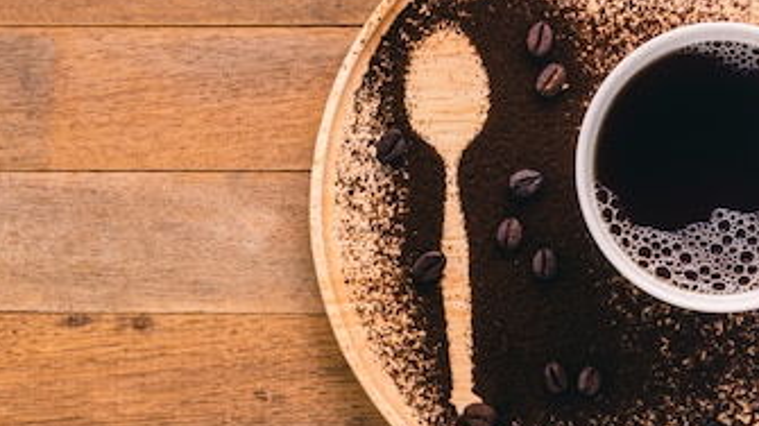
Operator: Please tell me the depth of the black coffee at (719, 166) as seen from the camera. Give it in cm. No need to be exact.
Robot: About 60 cm
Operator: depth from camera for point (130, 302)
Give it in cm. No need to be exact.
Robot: About 68 cm
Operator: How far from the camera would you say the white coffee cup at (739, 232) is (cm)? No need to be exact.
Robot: About 60 cm
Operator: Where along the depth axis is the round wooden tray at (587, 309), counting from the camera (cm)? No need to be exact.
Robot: About 64 cm
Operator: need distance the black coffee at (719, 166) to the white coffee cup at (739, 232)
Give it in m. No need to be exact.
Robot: About 0.02 m
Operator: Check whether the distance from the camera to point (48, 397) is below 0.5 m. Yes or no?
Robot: No
